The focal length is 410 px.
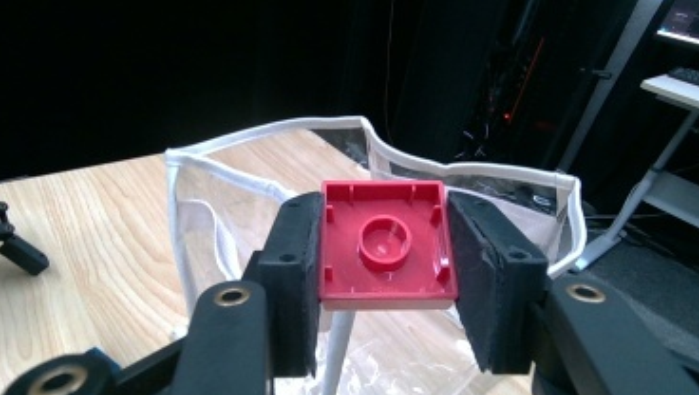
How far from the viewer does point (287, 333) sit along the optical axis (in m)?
0.070

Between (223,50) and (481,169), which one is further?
(223,50)

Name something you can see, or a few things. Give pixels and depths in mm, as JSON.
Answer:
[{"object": "red block", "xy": [382, 244], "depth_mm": 96}]

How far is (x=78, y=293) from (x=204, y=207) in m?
0.188

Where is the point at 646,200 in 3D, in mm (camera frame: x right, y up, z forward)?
(1203, -11, 1654)

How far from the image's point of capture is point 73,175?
52.2cm

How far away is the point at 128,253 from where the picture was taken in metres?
0.432

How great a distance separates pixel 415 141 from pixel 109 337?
152.0cm

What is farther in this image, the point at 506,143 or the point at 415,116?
the point at 506,143

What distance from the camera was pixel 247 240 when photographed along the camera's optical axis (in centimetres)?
28.5

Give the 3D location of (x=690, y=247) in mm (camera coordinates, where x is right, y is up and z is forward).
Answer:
(1467, -216, 1758)

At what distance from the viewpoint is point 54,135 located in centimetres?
131.9

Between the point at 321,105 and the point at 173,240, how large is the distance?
5.176 ft

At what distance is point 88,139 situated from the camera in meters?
1.383

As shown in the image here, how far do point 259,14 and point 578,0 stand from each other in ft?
4.138

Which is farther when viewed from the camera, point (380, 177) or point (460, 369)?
point (460, 369)

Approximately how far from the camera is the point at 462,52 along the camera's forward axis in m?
1.488

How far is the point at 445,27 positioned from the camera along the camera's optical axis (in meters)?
1.491
